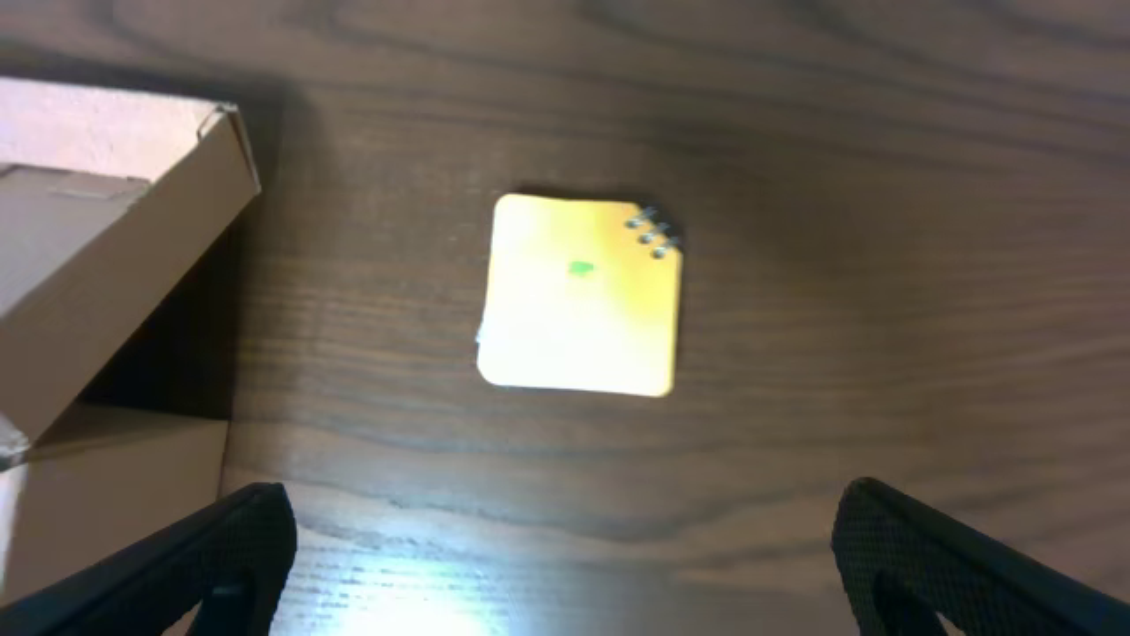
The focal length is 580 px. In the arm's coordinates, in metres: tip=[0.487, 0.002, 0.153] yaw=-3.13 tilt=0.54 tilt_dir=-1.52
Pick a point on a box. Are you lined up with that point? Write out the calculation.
Box: pixel (128, 166)
Spot straight below the gripper: (569, 434)
Gap right in the image: about -0.197 m
Gap up in the image: about 0.115 m
Image right, in the arm's axes = (cos(yaw), sin(yaw)) = (cos(-3.13), sin(-3.13)) = (-1.000, -0.012)
Image up, in the arm's axes = (-sin(yaw), cos(yaw)) = (0.012, -1.000)
Move = gap right * image right + gap up * image up = -0.197 * (-1.000, -0.012) + 0.115 * (0.012, -1.000) = (0.198, -0.113) m
New position = tip + move = (0.487, 0.002) + (0.198, -0.113) = (0.685, -0.111) m
Distance to move = sqrt(0.198^2 + (-0.113)^2) = 0.228 m
Lined up (within 0.02 m)? 0.228 >= 0.02, so no
